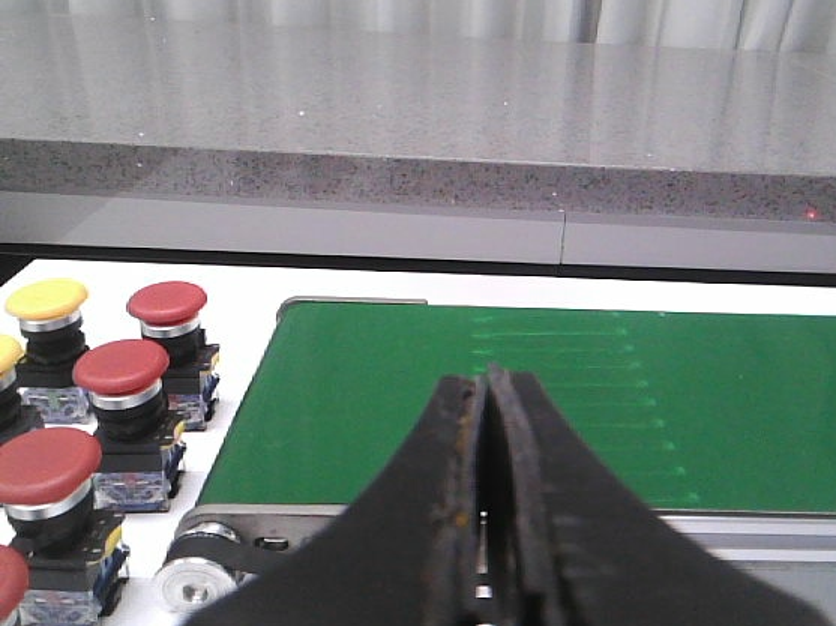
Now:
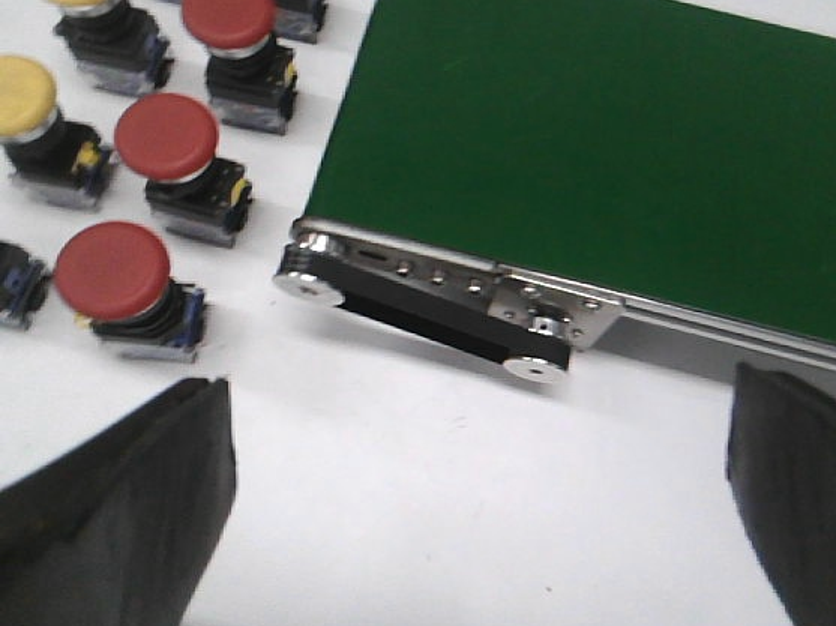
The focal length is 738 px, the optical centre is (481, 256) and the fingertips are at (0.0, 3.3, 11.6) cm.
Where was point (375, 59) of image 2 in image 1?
[265, 383]
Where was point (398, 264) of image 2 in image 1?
[299, 544]
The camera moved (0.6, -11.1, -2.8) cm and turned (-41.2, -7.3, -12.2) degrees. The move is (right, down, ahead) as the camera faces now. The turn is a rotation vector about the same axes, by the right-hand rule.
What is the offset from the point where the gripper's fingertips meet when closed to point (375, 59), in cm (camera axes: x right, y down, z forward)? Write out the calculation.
Match in image 1: (265, 383)
Lens distortion: small
Corrected for the turn = (265, 383) rotated by (41.2, 7.3, 12.2) degrees = (378, -236)
Parallax in y = -236 − 59 = -295 px
Pixels from centre = -236 − 256 = -492 px
Depth = (focal length × move down − pixels from centre × move ahead) / parallax = (738 × (-11.1) − (-492) × (-2.8)) / (-295) = (-8191.8 − 1377.6) / (-295) = -9569.4 / (-295) = 32.4 cm
Right of the camera = (x − centre x) × depth / focal length = (375 − 481) × 32.4 / 738 = -4.7 cm
Down from the camera = (y − centre y) × depth / focal length = (59 − 256) × 32.4 / 738 = -8.6 cm
Offset = (right, down, depth) − fingertips = (-4.7, -8.6, 32.4) − (0.0, 3.3, 11.6) = (-4.7, -11.9, 20.8) cm
Between the fingers? no
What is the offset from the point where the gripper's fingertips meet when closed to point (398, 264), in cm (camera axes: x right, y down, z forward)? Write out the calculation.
Match in image 1: (299, 544)
Lens distortion: small
Corrected for the turn = (299, 544) rotated by (41.2, 7.3, 12.2) degrees = (402, -43)
Parallax in y = -43 − 264 = -307 px
Pixels from centre = -43 − 256 = -299 px
Depth = (focal length × move down − pixels from centre × move ahead) / parallax = (738 × (-11.1) − (-299) × (-2.8)) / (-307) = (-8191.8 − 837.2) / (-307) = -9029 / (-307) = 29.4 cm
Right of the camera = (x − centre x) × depth / focal length = (398 − 481) × 29.4 / 738 = -3.3 cm
Down from the camera = (y − centre y) × depth / focal length = (264 − 256) × 29.4 / 738 = 0.3 cm
Offset = (right, down, depth) − fingertips = (-3.3, 0.3, 29.4) − (0.0, 3.3, 11.6) = (-3.3, -3.0, 17.8) cm
Between the fingers? no
